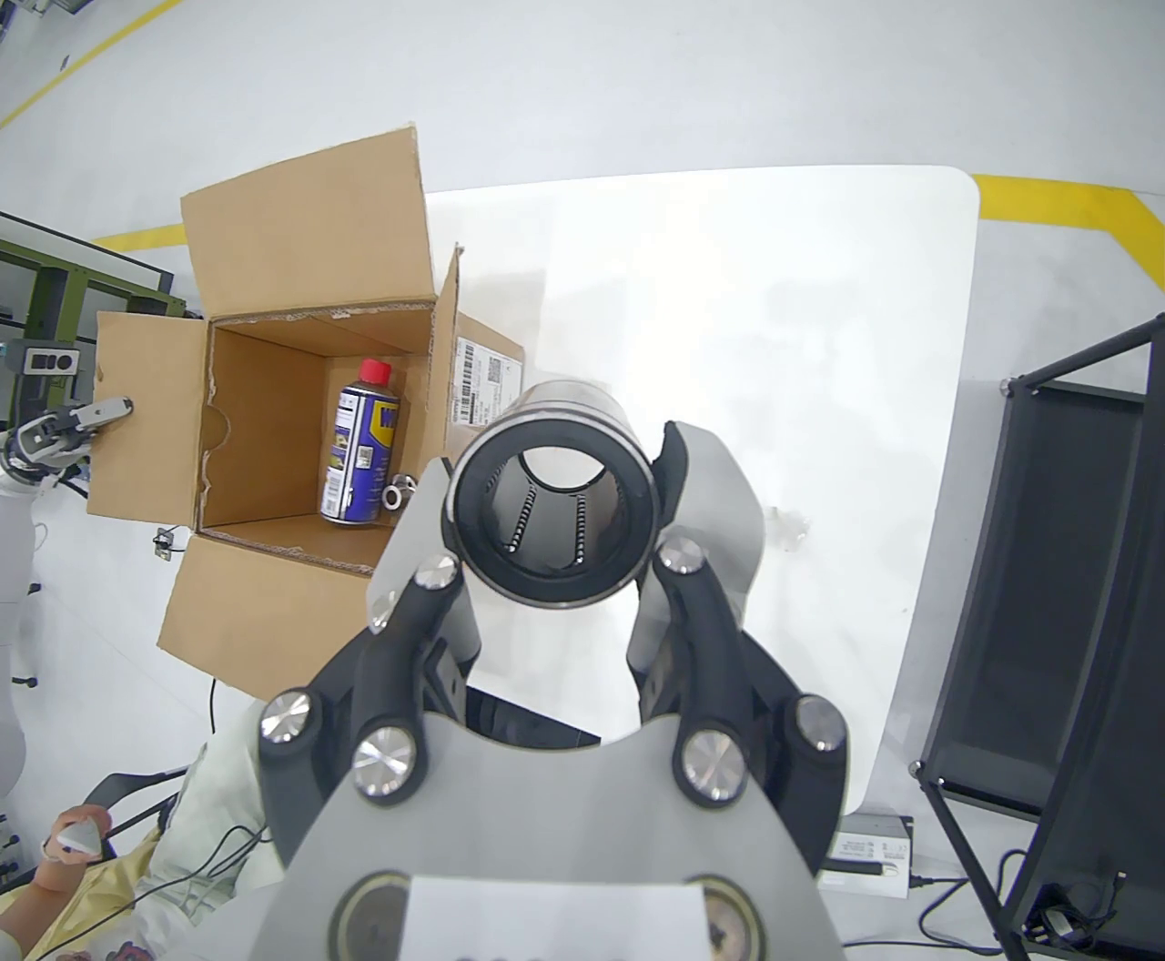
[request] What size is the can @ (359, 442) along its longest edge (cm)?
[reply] 19.4 cm
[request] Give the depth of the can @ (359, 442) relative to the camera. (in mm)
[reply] 496 mm
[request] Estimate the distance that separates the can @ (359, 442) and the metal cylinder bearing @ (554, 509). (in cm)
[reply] 42.1 cm
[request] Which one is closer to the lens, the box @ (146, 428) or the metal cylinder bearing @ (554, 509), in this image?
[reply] The metal cylinder bearing
